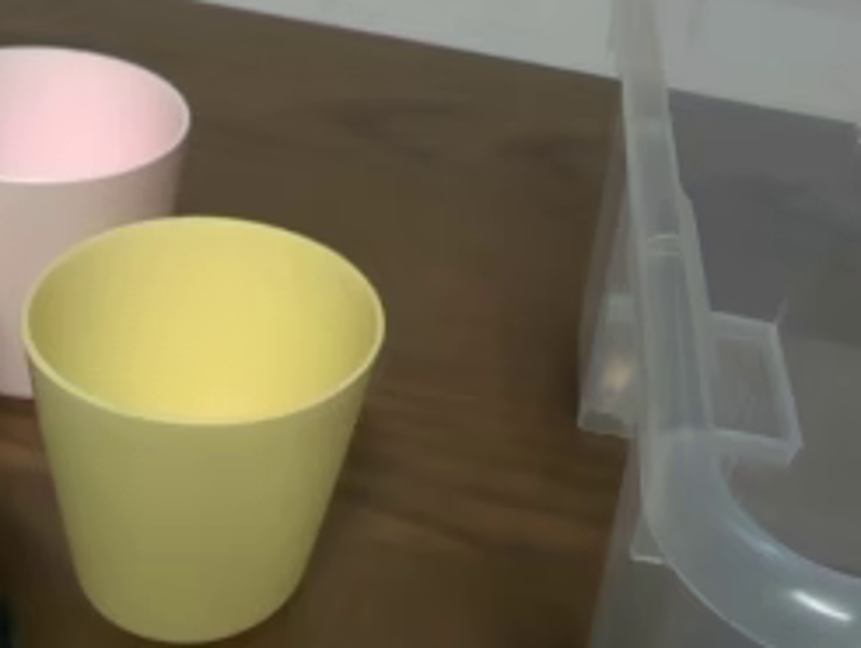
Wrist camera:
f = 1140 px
- the yellow cup @ (204, 327) width, estimated: 7.1 centimetres
